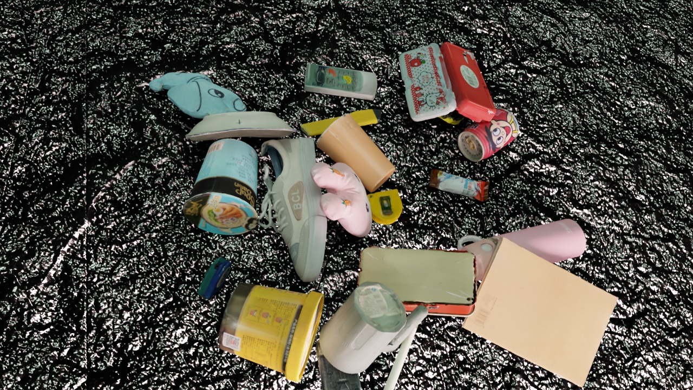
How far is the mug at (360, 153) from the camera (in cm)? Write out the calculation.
Endpoints: (329, 125), (385, 181)
Physical size ≈ 13.3 cm
Apparent size = √((385 - 329)² + (181 - 125)²) = 79 px
Focal length ≈ 500 px
Depth = focal length · physical size / apparent size = 500 · 13.3 / 79 = 84.2 cm
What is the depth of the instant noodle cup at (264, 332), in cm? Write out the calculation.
Endpoints: (225, 309), (314, 339)
Physical size ≈ 12.7 cm
Apparent size = √((314 - 225)² + (339 - 309)²) = 94 px
Depth = focal length · physical size / apparent size = 500 · 12.7 / 94 = 67.6 cm
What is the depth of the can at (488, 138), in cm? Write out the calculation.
Endpoints: (461, 152), (516, 118)
Physical size ≈ 11.6 cm
Apparent size = √((516 - 461)² + (152 - 118)²) = 65 px
Depth = focal length · physical size / apparent size = 500 · 11.6 / 65 = 89.2 cm
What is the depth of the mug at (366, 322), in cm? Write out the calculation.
Endpoints: (396, 294), (334, 367)
Physical size ≈ 13.0 cm
Apparent size = √((396 - 334)² + (367 - 294)²) = 96 px
Depth = focal length · physical size / apparent size = 500 · 13.0 / 96 = 67.7 cm
